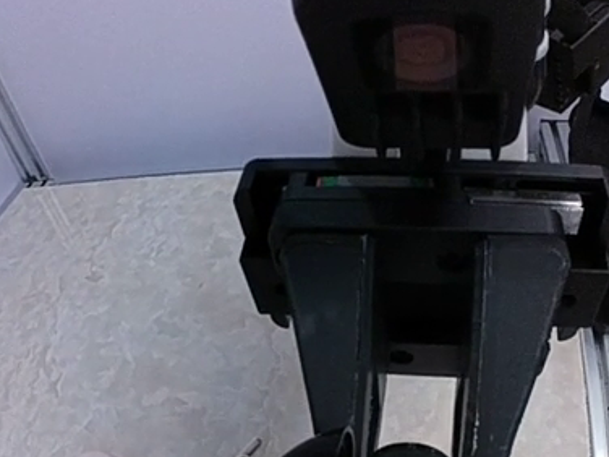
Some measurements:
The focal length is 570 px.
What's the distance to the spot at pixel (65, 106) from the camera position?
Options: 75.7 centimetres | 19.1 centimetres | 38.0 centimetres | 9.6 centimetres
75.7 centimetres
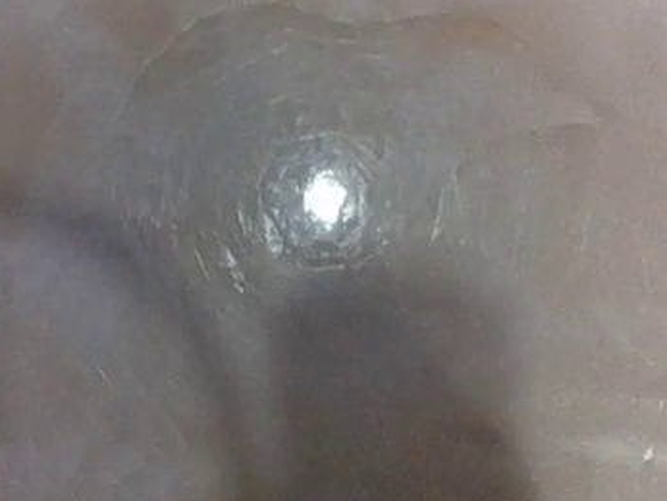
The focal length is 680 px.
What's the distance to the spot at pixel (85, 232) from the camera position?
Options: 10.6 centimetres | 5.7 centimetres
10.6 centimetres
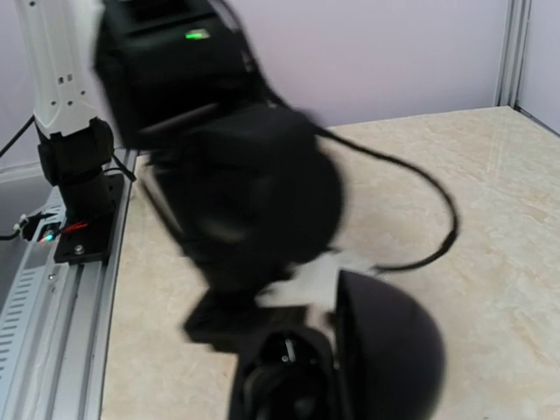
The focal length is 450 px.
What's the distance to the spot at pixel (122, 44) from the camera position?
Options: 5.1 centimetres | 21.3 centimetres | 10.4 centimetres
21.3 centimetres
